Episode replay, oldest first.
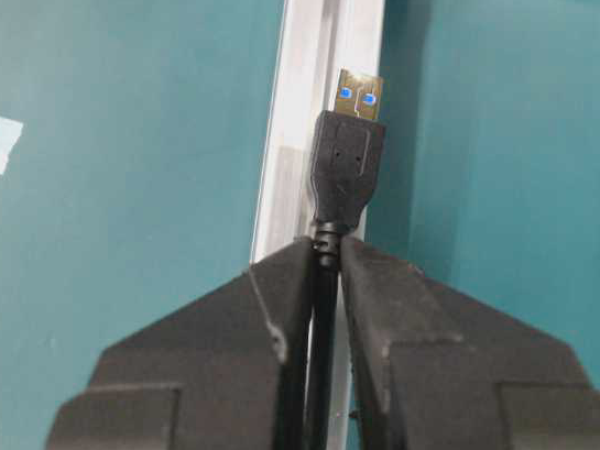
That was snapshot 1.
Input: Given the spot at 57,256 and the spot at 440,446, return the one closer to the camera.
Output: Pretty sure it's the spot at 440,446.
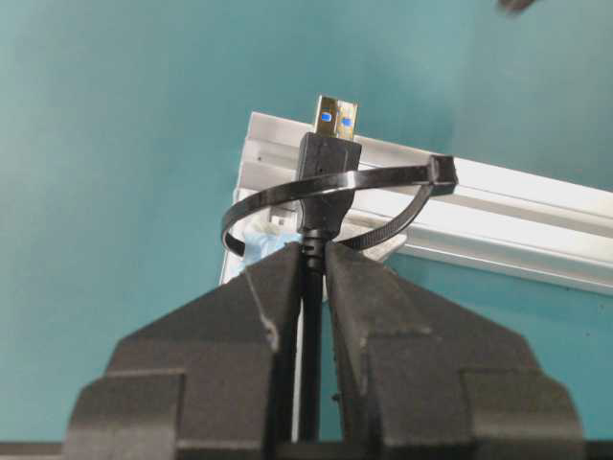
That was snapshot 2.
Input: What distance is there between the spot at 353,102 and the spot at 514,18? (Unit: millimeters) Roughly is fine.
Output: It comes to 92 millimetres.
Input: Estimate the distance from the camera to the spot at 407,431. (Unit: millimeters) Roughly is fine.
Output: Depth: 69 millimetres.
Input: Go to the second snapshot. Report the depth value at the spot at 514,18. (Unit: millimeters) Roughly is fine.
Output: Looks like 278 millimetres.
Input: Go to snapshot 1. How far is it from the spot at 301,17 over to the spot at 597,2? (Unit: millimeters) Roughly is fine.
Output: Approximately 119 millimetres.
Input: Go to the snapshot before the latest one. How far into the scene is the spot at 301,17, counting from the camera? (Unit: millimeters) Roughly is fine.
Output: Looks like 214 millimetres.
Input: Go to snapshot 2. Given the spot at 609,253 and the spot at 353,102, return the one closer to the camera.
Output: The closer one is the spot at 609,253.
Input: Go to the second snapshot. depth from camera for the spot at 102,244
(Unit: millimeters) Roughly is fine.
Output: Roughly 208 millimetres.
